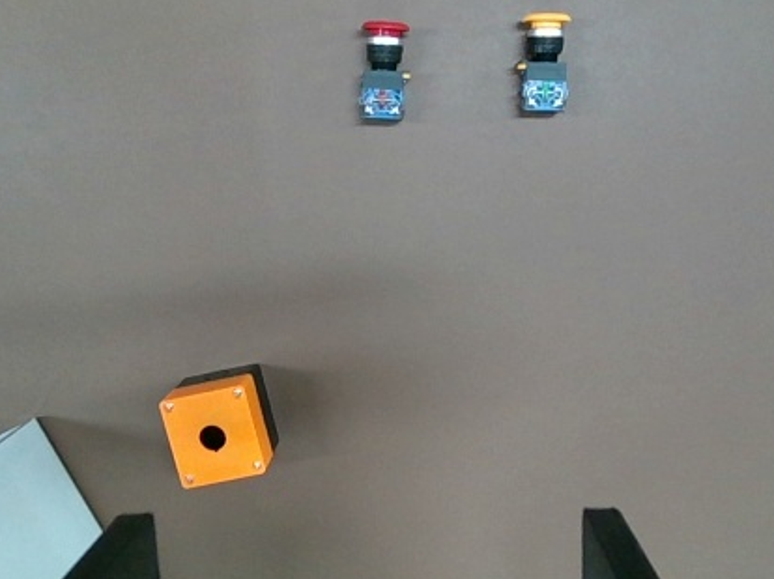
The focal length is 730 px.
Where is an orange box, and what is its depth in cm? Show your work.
Position in the image: (219, 426)
Edge pixels: (169, 440), (272, 414)
Apparent size = sqrt((272 - 169)**2 + (440 - 414)**2) = 106 px
Actual size ~ 8.6 cm
Distance = focal length * actual size / apparent size = 730 * 8.6 / 106 = 59.2 cm
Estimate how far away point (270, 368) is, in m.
0.644
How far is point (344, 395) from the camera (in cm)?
64.8
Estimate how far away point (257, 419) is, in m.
0.600
